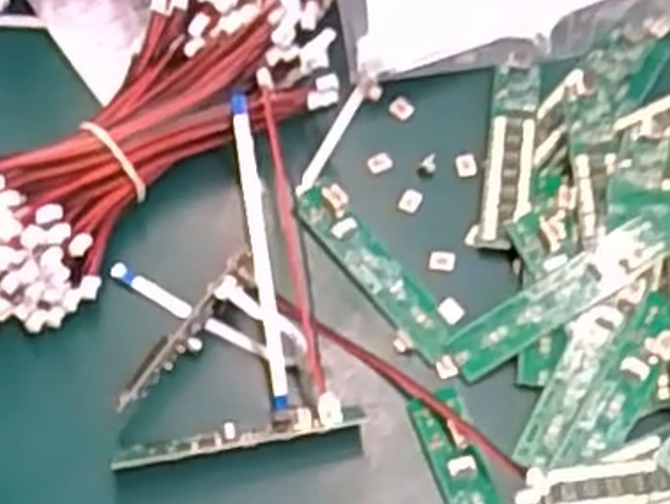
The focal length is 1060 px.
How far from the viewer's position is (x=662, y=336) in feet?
1.180

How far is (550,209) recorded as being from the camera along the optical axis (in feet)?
1.274

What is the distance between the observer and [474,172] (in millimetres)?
408

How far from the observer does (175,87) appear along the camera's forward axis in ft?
1.255

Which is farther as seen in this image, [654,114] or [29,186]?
[654,114]

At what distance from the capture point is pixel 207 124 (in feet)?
1.274

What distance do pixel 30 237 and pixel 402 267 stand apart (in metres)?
0.130

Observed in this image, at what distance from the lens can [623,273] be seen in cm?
37.1

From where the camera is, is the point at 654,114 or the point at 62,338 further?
the point at 654,114

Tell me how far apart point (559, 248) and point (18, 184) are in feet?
0.615

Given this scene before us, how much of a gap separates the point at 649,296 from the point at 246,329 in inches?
5.53

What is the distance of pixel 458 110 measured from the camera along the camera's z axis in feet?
1.380

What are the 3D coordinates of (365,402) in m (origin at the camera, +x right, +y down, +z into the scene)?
(0.010, 0.052, 0.362)

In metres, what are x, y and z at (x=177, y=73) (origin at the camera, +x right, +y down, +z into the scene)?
(-0.055, -0.062, 0.382)

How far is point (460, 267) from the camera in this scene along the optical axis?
388 millimetres

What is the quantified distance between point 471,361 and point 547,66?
13.1 centimetres

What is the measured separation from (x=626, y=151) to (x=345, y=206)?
104mm

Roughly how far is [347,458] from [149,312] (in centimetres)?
8.8

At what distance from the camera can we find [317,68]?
0.400 m

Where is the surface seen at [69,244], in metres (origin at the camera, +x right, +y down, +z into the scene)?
(-0.089, -0.002, 0.358)
